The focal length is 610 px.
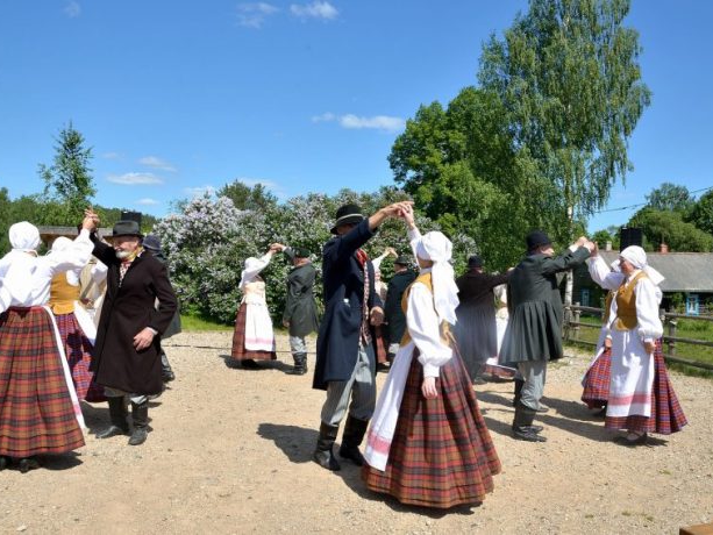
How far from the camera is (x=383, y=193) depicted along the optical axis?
20016 millimetres

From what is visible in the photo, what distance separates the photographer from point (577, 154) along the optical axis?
66.8 ft

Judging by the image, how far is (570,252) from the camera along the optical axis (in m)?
5.95

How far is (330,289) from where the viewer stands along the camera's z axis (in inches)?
186

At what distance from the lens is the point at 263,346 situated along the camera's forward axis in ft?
31.4

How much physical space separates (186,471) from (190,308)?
1195 centimetres

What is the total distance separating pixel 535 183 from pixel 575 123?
246 centimetres

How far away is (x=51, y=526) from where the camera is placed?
3.81 m

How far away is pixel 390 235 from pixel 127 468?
482 inches

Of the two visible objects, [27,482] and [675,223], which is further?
[675,223]

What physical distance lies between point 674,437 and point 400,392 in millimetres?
3765

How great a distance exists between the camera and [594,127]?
66.9ft

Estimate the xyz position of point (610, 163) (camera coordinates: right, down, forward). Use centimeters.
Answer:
(857, -352, 2055)

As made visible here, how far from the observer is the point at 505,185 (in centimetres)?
2277

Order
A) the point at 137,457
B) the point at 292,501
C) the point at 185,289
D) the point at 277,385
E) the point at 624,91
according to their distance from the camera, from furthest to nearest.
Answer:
1. the point at 624,91
2. the point at 185,289
3. the point at 277,385
4. the point at 137,457
5. the point at 292,501

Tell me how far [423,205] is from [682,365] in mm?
24007

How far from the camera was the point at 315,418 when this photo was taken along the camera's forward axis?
6722 mm

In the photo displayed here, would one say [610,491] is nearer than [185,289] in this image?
Yes

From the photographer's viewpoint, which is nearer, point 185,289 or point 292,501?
point 292,501

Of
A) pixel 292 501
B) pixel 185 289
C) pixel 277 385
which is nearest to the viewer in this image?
pixel 292 501

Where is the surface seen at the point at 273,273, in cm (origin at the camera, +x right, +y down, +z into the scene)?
(-211, 16, 1556)

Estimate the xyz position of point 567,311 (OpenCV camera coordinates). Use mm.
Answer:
(5206, 1079, 15036)

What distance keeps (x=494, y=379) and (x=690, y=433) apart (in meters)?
3.50
